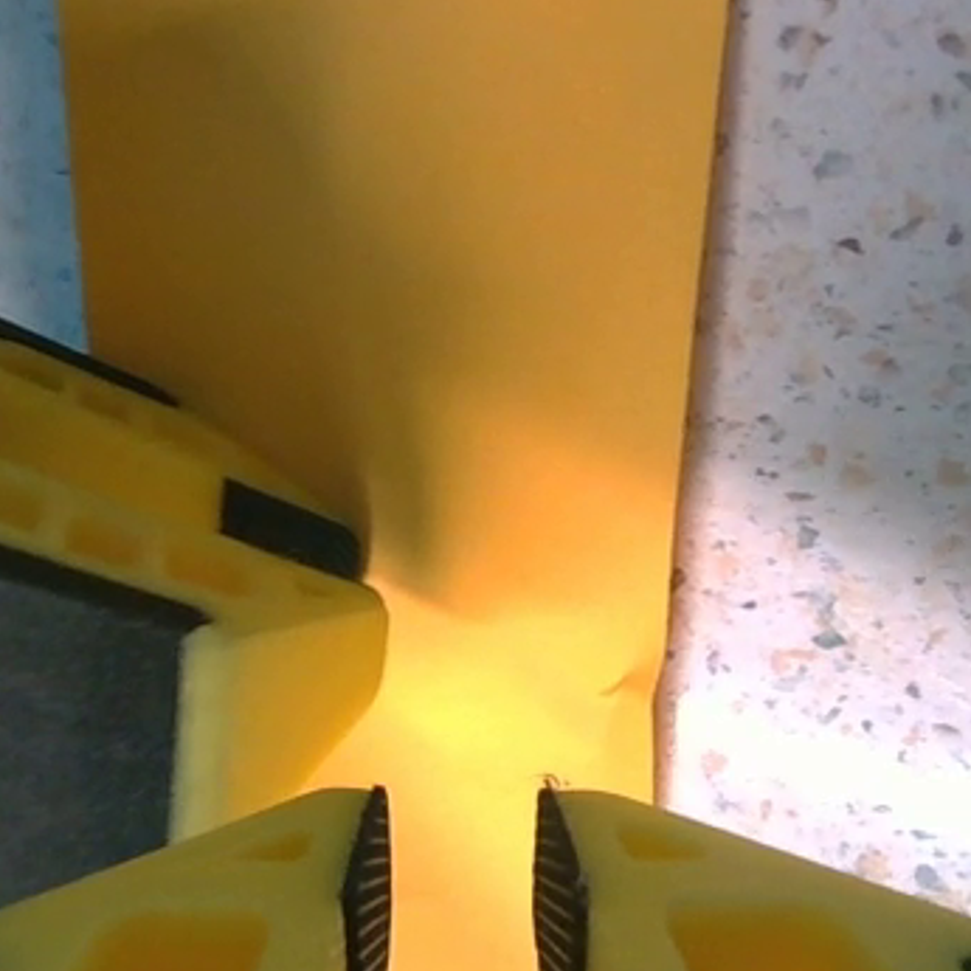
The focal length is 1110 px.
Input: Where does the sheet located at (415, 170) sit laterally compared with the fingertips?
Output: Left by 0.6 centimeters
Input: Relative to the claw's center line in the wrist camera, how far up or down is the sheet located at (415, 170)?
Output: Up by 4.1 centimeters
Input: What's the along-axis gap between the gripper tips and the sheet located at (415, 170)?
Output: 7.0 centimeters
